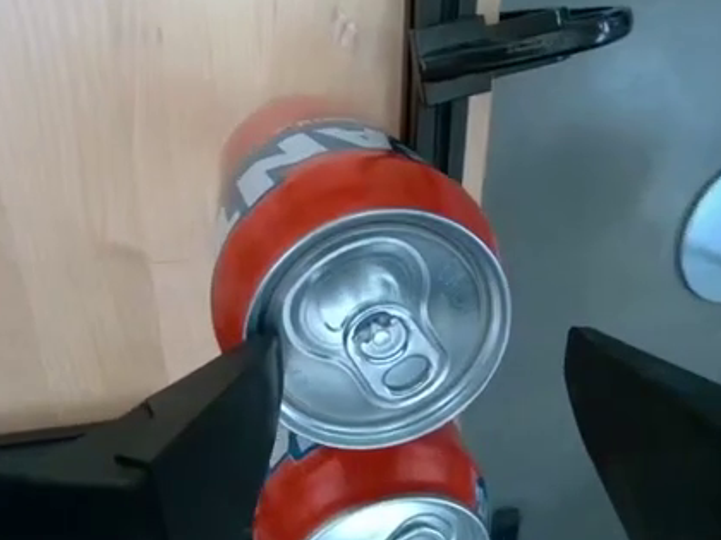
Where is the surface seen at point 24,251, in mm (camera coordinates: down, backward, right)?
(-7, -213, -127)

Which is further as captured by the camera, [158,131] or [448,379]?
[158,131]

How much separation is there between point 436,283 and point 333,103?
114 mm

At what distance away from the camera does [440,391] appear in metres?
0.131

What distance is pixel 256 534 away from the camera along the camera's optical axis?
14.9cm

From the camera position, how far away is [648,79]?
1154 millimetres

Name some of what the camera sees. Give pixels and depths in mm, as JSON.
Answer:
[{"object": "red-and-white cans", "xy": [364, 302], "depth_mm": 119}]

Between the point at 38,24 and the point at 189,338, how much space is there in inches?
5.07

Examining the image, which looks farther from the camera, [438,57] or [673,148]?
[673,148]

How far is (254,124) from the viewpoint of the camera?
20.9 centimetres

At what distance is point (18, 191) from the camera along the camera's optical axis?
0.665 ft

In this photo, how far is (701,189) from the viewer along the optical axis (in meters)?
1.296

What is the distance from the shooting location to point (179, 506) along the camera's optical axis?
0.067m

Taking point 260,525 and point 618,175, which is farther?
point 618,175

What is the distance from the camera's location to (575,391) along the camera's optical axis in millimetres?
102

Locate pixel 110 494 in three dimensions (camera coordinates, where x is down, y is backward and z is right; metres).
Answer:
(0.021, -0.053, -0.024)

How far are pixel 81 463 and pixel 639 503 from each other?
7.6cm

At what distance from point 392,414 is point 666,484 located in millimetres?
64
